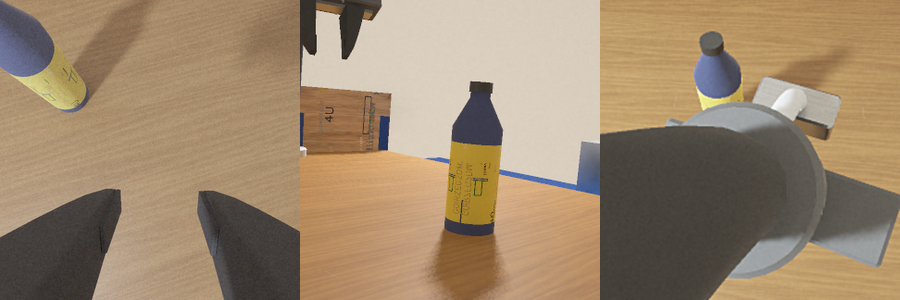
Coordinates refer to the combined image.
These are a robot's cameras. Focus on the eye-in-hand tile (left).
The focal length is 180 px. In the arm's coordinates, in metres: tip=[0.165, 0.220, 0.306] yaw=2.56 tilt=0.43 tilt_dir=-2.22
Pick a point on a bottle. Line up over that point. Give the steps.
Bottle: pixel (25, 52)
Where the gripper would land: (155, 184)
Offset right in the picture ≈ -0.135 m
Offset up in the picture ≈ 0.136 m
Picture right, in the arm's axes = (cos(yaw), sin(yaw)) = (cos(2.56), sin(2.56)) = (-0.836, 0.549)
Picture up, in the arm's axes = (-sin(yaw), cos(yaw)) = (-0.549, -0.836)
Move = offset right × picture right + offset up × picture up = -0.135 × (-0.836, 0.549) + 0.136 × (-0.549, -0.836) = (0.038, -0.188) m
New position = tip + move = (0.165, 0.220) + (0.038, -0.188) = (0.203, 0.032) m
Length of the move = √(0.038² + (-0.188)²) = 0.192 m
Lined up already (within 0.02 m)? 0.192 ≥ 0.02, so no
